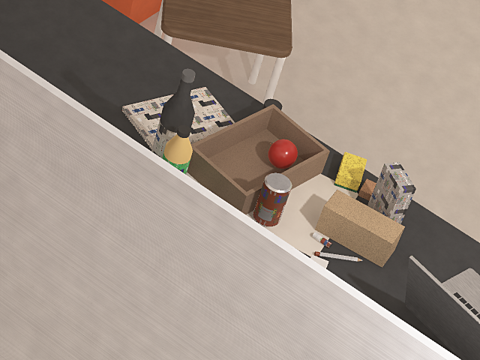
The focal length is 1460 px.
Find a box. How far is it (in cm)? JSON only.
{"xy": [359, 228], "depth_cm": 341.0}
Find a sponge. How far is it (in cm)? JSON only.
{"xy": [350, 172], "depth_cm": 360.2}
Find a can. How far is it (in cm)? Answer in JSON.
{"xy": [272, 199], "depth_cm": 338.6}
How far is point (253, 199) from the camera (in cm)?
343.9
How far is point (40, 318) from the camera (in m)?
3.36
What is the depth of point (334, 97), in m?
5.43
